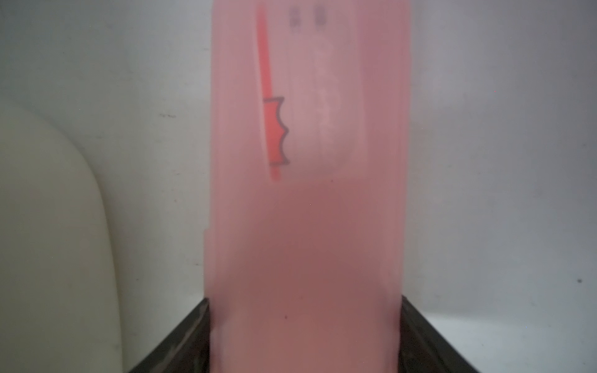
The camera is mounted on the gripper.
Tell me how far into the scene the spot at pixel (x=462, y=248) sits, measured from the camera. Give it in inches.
4.0in
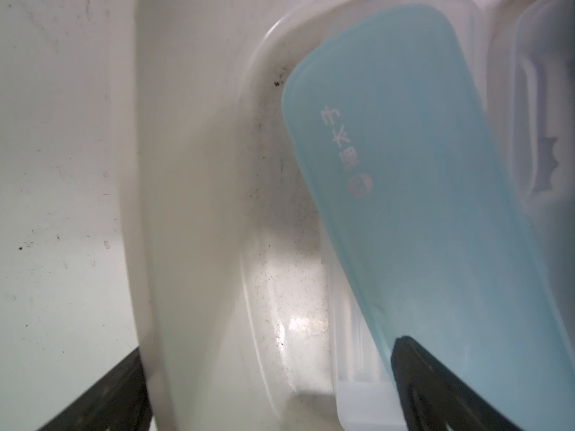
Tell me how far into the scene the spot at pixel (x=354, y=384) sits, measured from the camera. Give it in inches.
5.9in
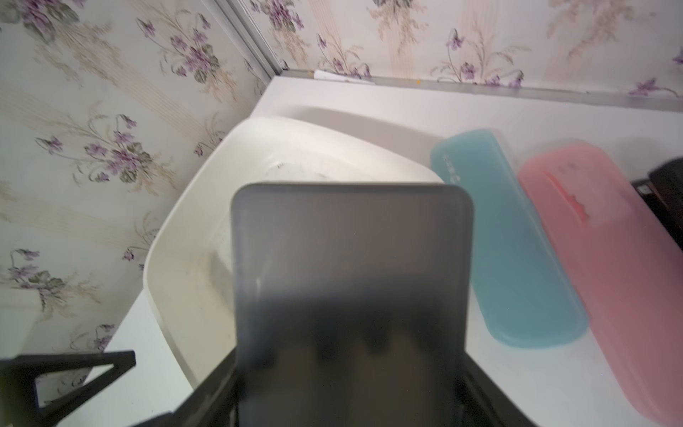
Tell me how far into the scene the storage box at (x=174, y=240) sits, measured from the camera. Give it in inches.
13.9in
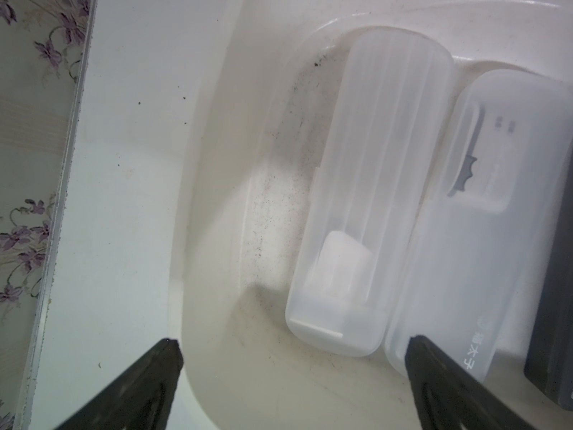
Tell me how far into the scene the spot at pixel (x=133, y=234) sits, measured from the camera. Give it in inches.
8.5in
